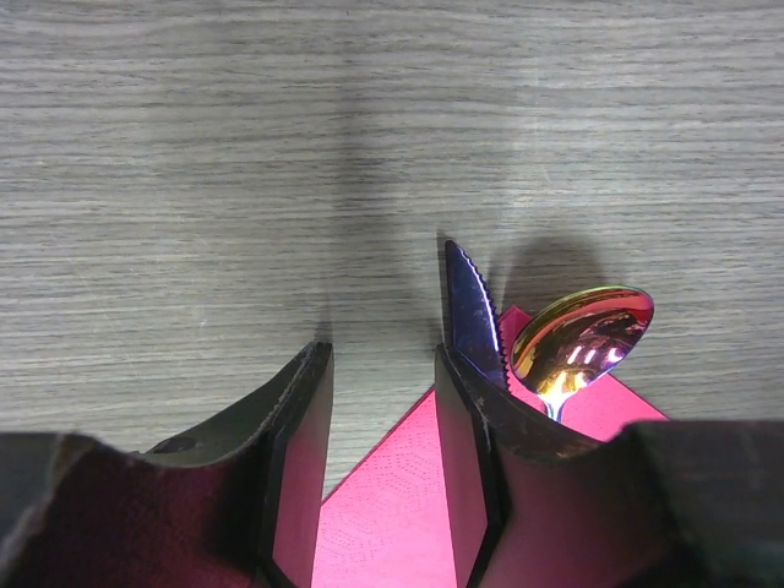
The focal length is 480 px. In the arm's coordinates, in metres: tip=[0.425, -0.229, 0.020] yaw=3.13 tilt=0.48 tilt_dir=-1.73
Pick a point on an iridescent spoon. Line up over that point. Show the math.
Iridescent spoon: at (589, 330)
Spot straight below the gripper: (381, 348)
Offset right in the image: about 0.055 m
Offset up in the image: about 0.017 m
Image right, in the arm's axes = (cos(yaw), sin(yaw)) = (cos(3.13), sin(3.13)) = (-1.000, 0.012)
Image up, in the arm's axes = (-sin(yaw), cos(yaw)) = (-0.012, -1.000)
Move = offset right * image right + offset up * image up = 0.055 * (-1.000, 0.012) + 0.017 * (-0.012, -1.000) = (-0.055, -0.016) m
Goal = tip + move = (0.425, -0.229) + (-0.055, -0.016) = (0.370, -0.245) m
Length of the move = sqrt((-0.055)^2 + (-0.016)^2) = 0.057 m
Already lined up (within 0.02 m)? 0.057 >= 0.02, so no
